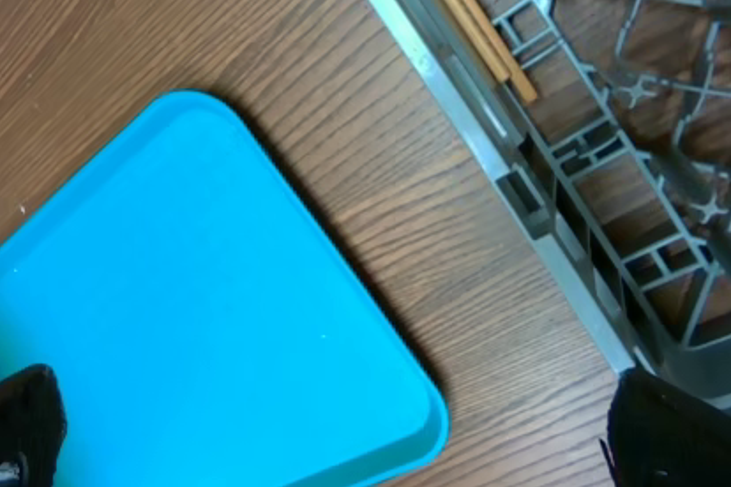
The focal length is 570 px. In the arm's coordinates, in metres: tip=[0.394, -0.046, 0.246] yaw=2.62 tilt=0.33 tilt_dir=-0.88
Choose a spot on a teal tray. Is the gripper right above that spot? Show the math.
Teal tray: at (172, 286)
Where the gripper would land: (474, 119)
Gap right in the picture: about -0.213 m
Gap up in the picture: about -0.141 m
Picture right, in the arm's axes = (cos(yaw), sin(yaw)) = (cos(2.62), sin(2.62)) = (-0.867, 0.498)
Picture up, in the arm's axes = (-sin(yaw), cos(yaw)) = (-0.498, -0.867)
Move = gap right * picture right + gap up * picture up = -0.213 * (-0.867, 0.498) + (-0.141) * (-0.498, -0.867) = (0.255, 0.016) m
Target = tip + move = (0.394, -0.046) + (0.255, 0.016) = (0.649, -0.030) m
Length of the move = sqrt(0.255^2 + 0.016^2) = 0.256 m
Lined up (within 0.02 m)? 0.256 >= 0.02, so no
